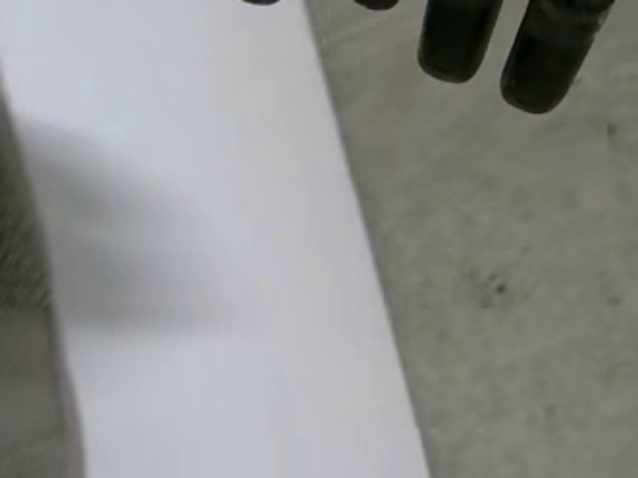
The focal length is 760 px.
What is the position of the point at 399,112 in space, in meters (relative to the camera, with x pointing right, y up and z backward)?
(0.055, 0.089, -0.549)

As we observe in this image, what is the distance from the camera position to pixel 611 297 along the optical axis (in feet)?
1.579

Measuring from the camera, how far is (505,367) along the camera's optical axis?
503 mm

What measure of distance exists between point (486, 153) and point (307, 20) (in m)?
0.169

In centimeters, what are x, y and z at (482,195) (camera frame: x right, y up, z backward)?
(10.7, 2.8, -51.9)

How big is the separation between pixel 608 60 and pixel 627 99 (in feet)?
0.090

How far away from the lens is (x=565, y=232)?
1.627ft

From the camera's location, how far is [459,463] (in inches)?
20.04

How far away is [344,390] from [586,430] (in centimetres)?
15.2

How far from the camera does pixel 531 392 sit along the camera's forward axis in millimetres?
495

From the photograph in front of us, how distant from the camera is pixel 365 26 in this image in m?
0.566

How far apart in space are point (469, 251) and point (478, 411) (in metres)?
0.105

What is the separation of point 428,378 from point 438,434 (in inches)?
1.48

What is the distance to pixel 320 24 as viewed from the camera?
1.902 feet

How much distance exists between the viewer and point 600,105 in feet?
1.622

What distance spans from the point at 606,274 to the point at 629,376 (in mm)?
62

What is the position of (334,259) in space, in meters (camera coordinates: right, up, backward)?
(0.009, -0.013, -0.496)

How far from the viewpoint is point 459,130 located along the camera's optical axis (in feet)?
1.738
